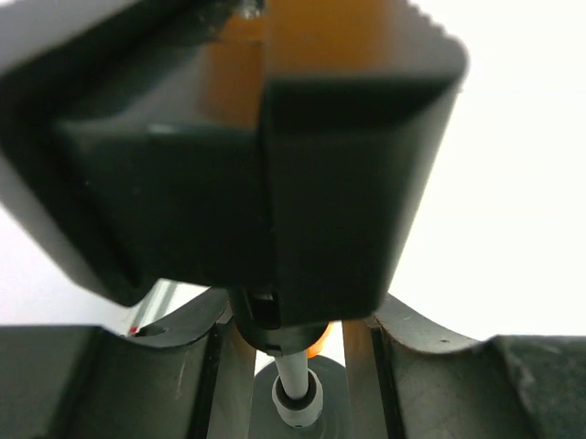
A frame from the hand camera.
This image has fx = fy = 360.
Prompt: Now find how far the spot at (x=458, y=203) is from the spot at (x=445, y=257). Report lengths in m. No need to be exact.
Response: 0.08 m

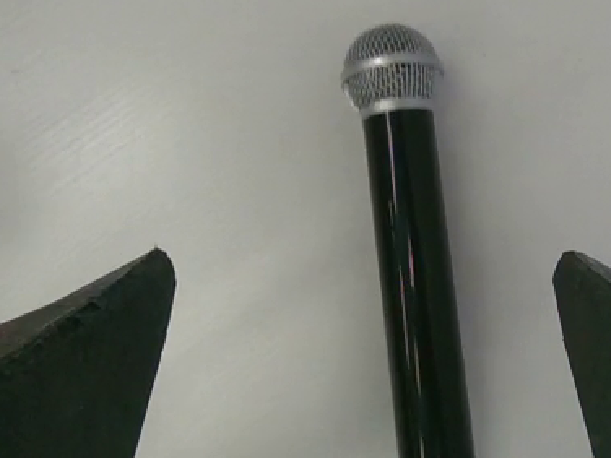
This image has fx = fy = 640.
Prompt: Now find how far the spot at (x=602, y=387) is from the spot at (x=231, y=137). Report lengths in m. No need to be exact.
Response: 0.26 m

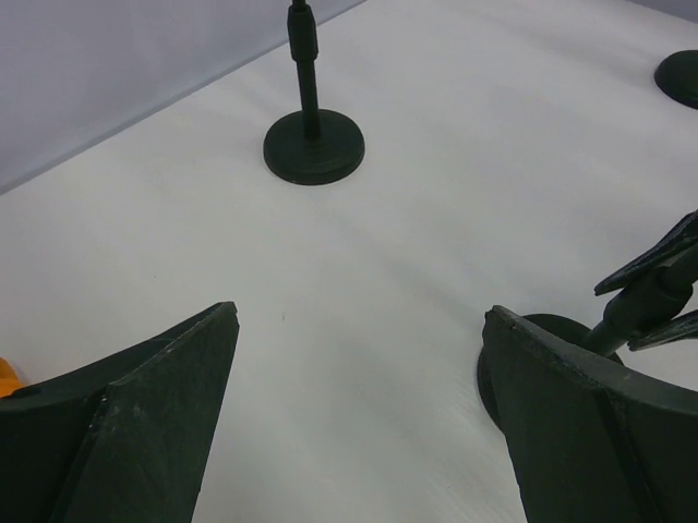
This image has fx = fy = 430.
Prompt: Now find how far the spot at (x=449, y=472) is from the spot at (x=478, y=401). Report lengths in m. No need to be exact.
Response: 0.05 m

